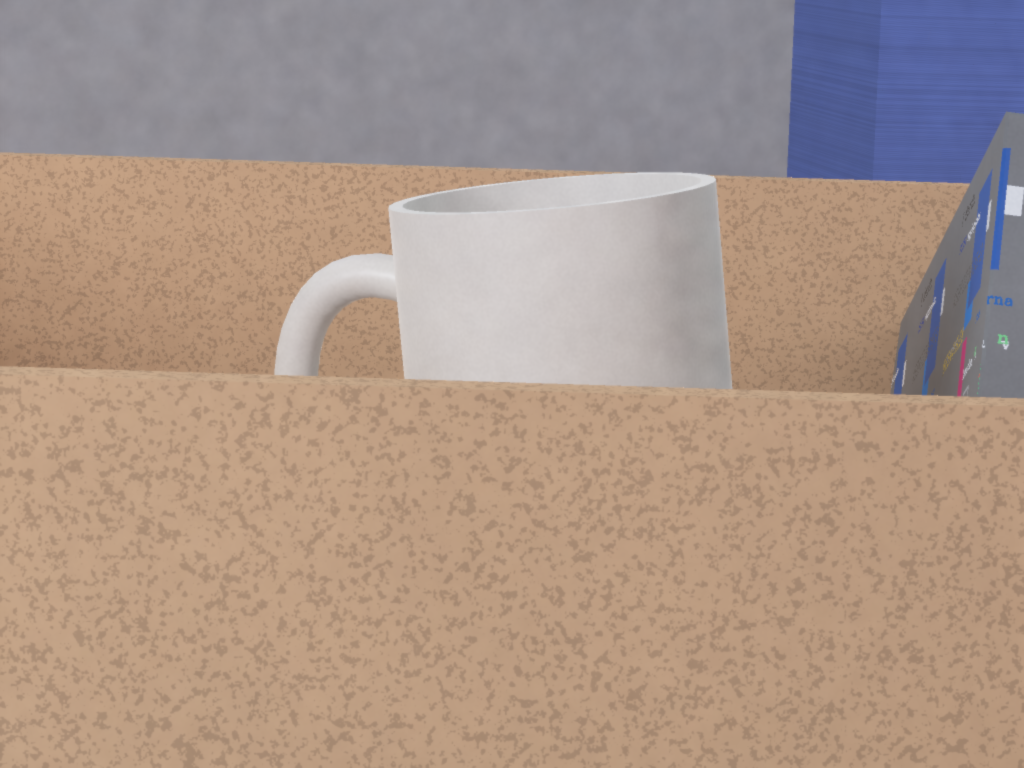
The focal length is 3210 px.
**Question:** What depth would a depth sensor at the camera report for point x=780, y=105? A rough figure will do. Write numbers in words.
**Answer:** four hundred twenty-six centimetres

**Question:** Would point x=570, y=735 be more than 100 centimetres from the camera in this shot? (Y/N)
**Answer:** N

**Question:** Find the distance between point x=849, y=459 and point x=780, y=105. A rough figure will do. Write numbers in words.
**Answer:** three hundred seventy-nine centimetres

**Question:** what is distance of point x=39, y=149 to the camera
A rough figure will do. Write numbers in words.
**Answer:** three hundred eighty-six centimetres

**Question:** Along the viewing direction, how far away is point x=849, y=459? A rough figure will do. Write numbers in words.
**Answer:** fifty centimetres

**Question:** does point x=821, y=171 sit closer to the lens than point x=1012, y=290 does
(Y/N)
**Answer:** N

